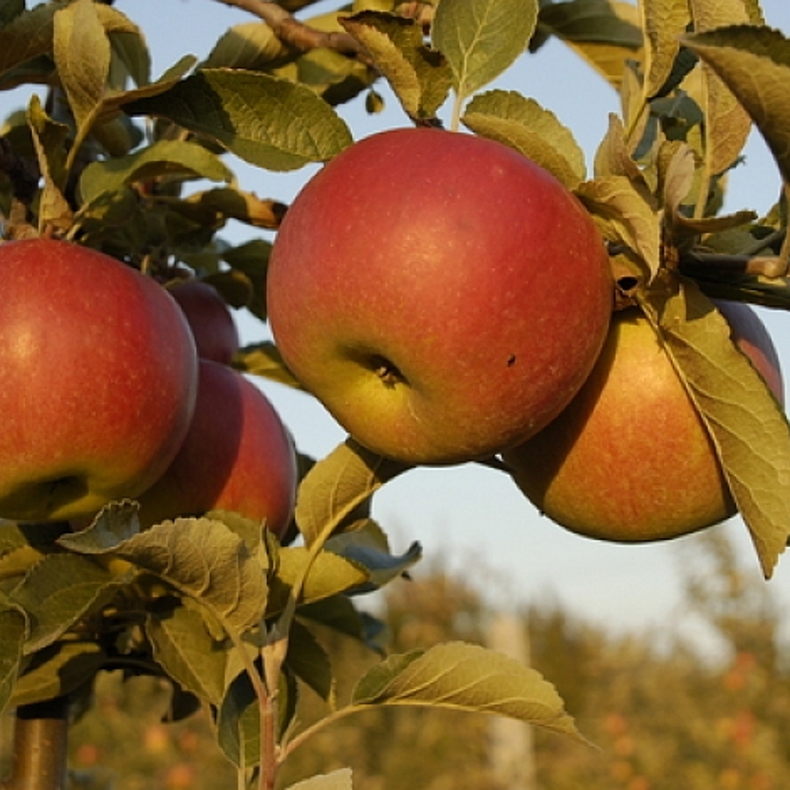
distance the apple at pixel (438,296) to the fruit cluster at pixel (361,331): 21 mm.
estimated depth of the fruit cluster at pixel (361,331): 477 mm.
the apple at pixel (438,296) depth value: 469 mm.
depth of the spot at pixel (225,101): 525 mm.
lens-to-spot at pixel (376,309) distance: 472 mm.
